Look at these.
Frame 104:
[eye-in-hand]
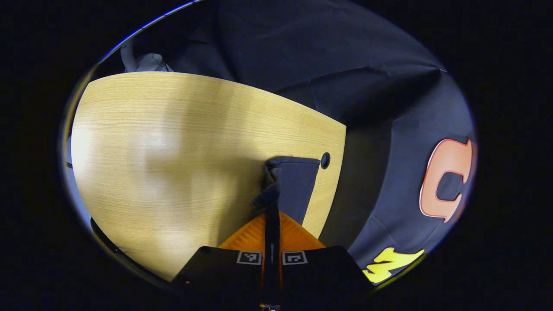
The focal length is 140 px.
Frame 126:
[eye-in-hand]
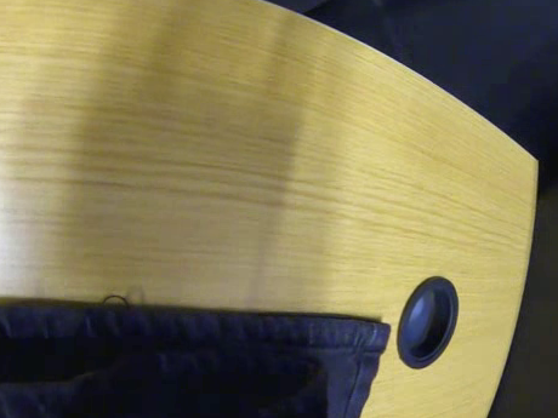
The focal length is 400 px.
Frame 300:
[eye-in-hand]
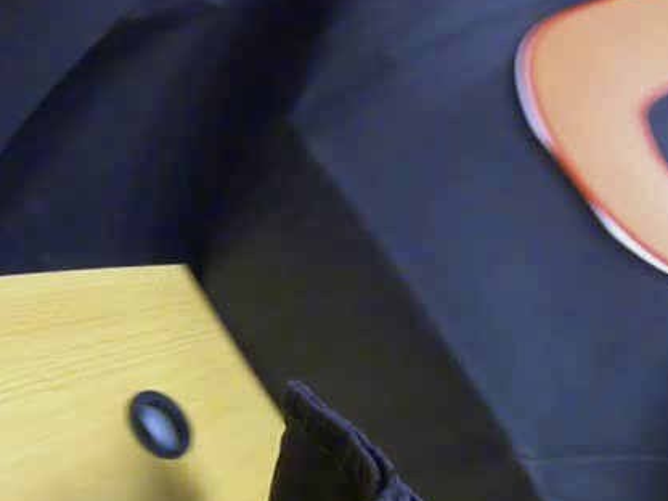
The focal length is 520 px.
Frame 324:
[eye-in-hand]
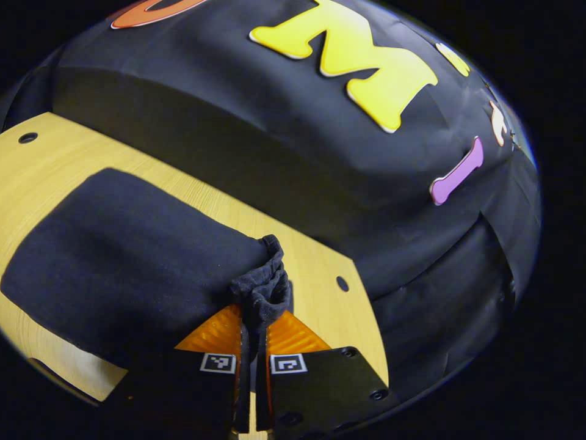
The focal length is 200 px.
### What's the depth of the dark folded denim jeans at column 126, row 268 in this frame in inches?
4.4

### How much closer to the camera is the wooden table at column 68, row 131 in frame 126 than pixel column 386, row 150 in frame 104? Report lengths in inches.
8.0

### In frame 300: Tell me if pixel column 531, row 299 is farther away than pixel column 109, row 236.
No.

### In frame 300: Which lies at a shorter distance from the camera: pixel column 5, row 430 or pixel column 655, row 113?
pixel column 5, row 430

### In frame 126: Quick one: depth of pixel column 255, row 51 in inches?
6.4

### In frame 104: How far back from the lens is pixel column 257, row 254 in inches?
2.5

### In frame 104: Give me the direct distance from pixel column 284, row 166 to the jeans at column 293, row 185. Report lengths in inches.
2.7

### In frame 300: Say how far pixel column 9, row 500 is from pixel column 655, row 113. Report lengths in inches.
20.4

